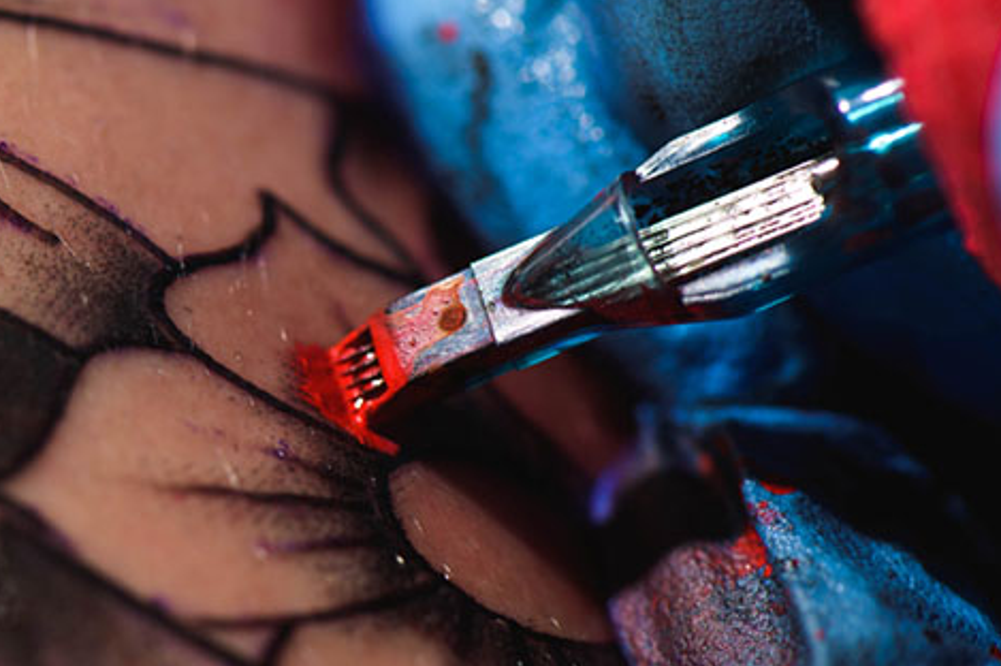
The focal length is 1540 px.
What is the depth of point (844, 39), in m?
0.081
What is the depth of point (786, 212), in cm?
7.5
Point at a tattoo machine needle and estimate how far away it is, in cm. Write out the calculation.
Pixel: (658, 248)
Endpoints: (306, 395), (914, 133)
Size in pixels = √((914 - 306)² + (395 - 133)²) = 662 px
Actual size ≈ 3.3 cm
Distance from the camera = focal length × actual size / size in pixels = 1540 × 3.3 / 662 = 7.7 cm
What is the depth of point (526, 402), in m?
0.091
